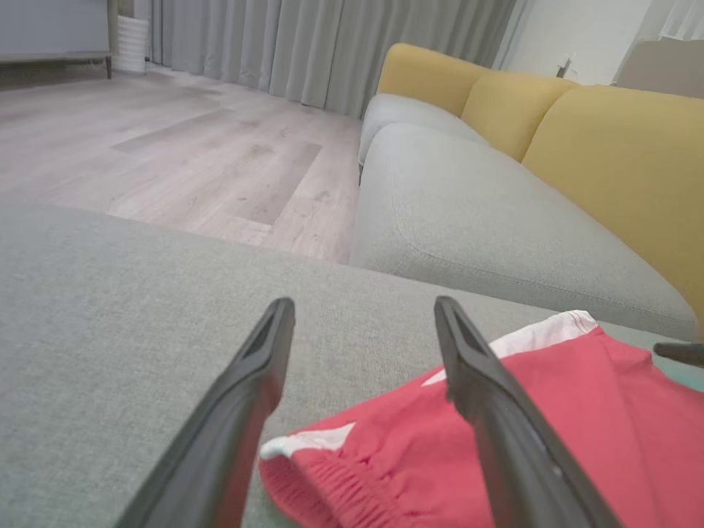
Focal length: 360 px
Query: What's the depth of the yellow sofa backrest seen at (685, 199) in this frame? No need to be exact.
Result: 27 inches
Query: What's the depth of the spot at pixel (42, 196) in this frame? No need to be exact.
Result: 39 inches
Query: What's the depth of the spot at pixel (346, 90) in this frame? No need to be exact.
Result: 132 inches
